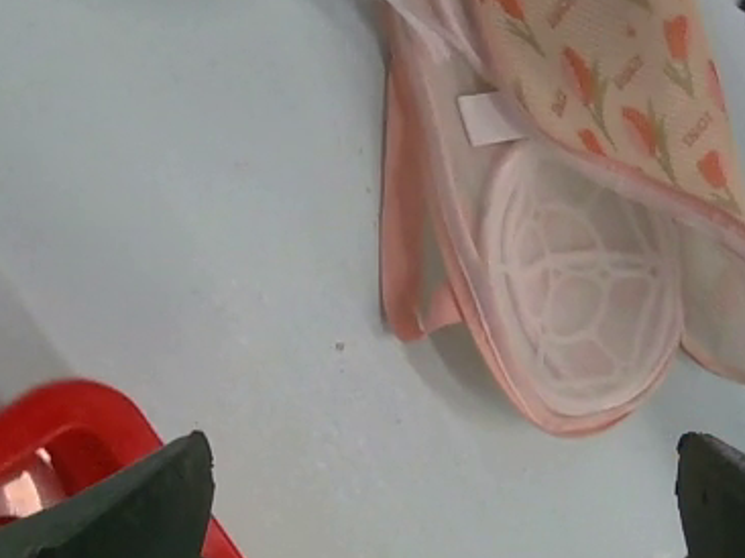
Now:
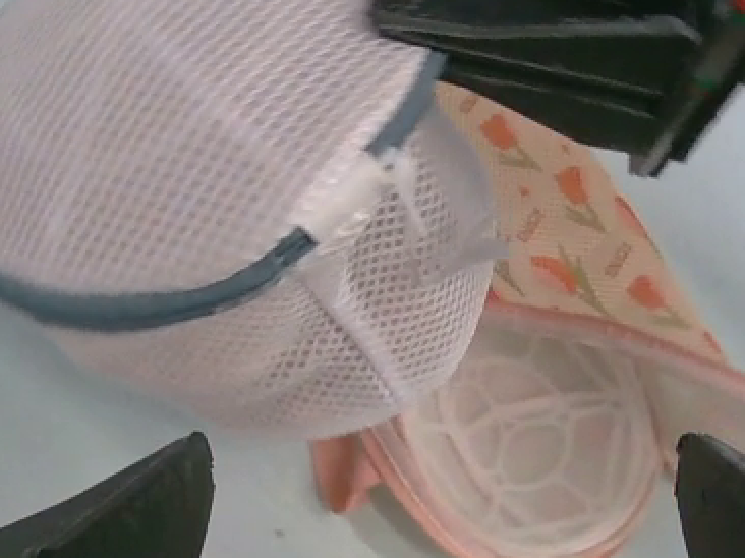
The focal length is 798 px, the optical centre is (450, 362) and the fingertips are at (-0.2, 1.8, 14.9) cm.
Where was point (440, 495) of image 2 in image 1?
[511, 343]
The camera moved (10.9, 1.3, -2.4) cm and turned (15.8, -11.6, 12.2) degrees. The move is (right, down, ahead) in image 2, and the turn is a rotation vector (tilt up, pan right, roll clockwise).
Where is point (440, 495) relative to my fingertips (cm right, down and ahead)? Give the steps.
In image 1: (511, 343)
Lens distortion: small
With the camera's turn undone = (511, 343) rotated by (-15.8, 11.6, -12.2) degrees = (701, 538)
Shift in x = 701 − 440 = 261 px
Pixels from centre = 701 − 450 = 251 px
Depth = (focal length × move right − pixels from centre × move ahead) / shift = (798 × 10.9 − 251 × (-2.4)) / 261 = (8698.2 − (-602.4)) / 261 = 9300.6 / 261 = 35.6 cm
Right of the camera = (x − centre x) × depth / focal length = (440 − 450) × 35.6 / 798 = -0.4 cm
Down from the camera = (y − centre y) × depth / focal length = (495 − 362) × 35.6 / 798 = 5.9 cm
From the fingertips = (right, down, depth) − fingertips = (-0.4, 5.9, 35.6) − (-0.2, 1.8, 14.9) = (-0.2, 4.1, 20.7) cm
Would closing now pinch that exact spot? no
